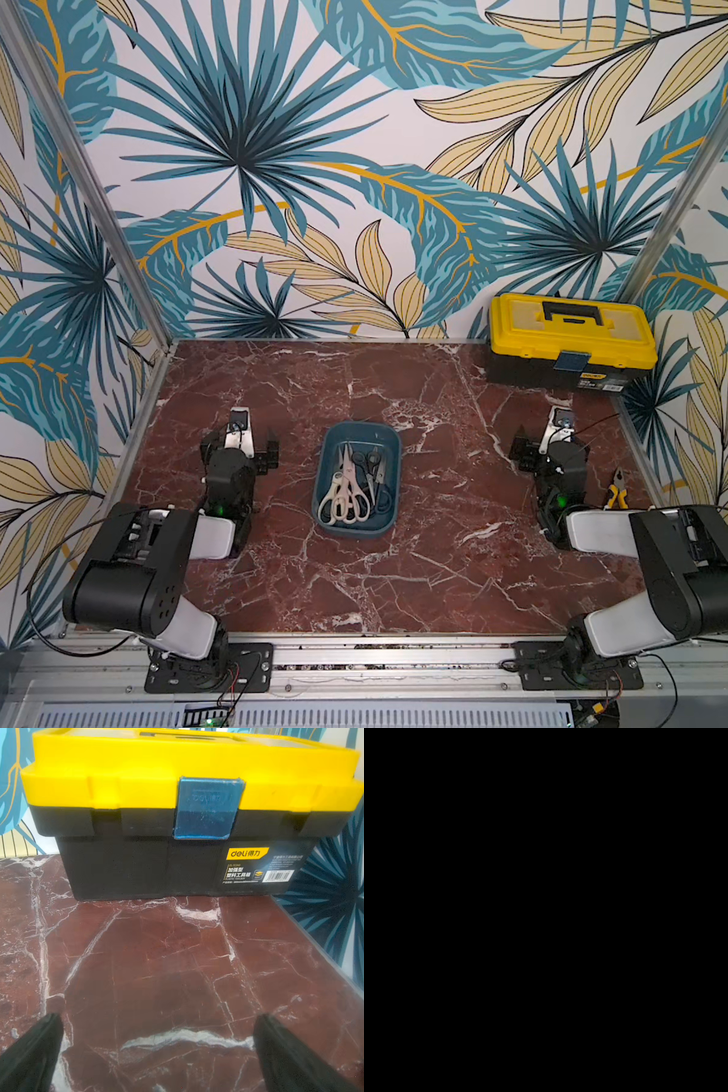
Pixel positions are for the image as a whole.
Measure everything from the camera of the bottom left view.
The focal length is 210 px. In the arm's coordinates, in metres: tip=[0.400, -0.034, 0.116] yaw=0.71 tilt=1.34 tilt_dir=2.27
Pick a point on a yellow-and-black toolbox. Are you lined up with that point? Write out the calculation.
Yellow-and-black toolbox: pixel (185, 807)
Spot straight below the gripper: (152, 1082)
Gap right in the image: about 0.025 m
Gap up in the image: about 0.180 m
Image right, in the arm's axes = (cos(yaw), sin(yaw)) = (cos(0.71), sin(0.71)) = (0.758, 0.652)
Image up, in the arm's axes = (-sin(yaw), cos(yaw)) = (-0.652, 0.758)
Move = gap right * image right + gap up * image up = 0.025 * (0.758, 0.652) + 0.180 * (-0.652, 0.758) = (-0.098, 0.153) m
New position = tip + move = (0.400, -0.034) + (-0.098, 0.153) = (0.302, 0.119) m
Distance to move = sqrt((-0.098)^2 + 0.153^2) = 0.182 m
Lined up (within 0.02 m)? 0.182 >= 0.02, so no
